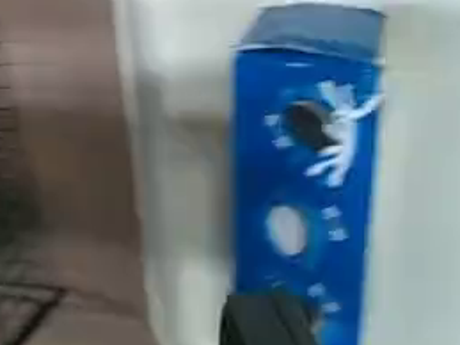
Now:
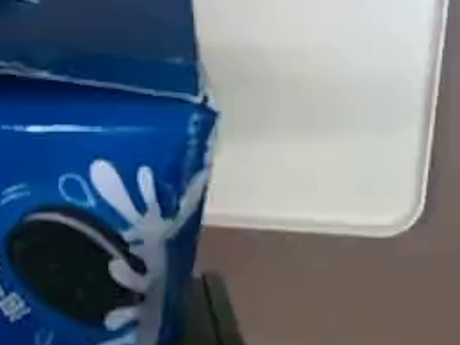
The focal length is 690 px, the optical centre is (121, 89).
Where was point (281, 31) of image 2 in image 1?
[448, 92]
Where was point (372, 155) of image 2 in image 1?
out of view
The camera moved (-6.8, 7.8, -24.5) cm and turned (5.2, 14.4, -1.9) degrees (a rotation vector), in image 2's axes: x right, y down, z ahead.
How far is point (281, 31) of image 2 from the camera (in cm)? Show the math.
In image 1: (448, 92)
Lens distortion: small
Corrected for the turn = (448, 92) rotated by (-5.2, -14.4, 1.9) degrees = (254, 160)
Parallax in y = 160 - 31 = 129 px
Pixels from centre = 160 - 89 = 71 px
Depth = (focal length * move down - pixels from centre * move ahead) / parallax = (690 * 7.8 - 71 * (-24.5)) / 129 = (5382 - (-1739.5)) / 129 = 7121.5 / 129 = 55.2 cm
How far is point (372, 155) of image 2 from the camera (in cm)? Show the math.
In image 1: out of view, so can't triangulate
Depth by eye ≈ 56.6 cm
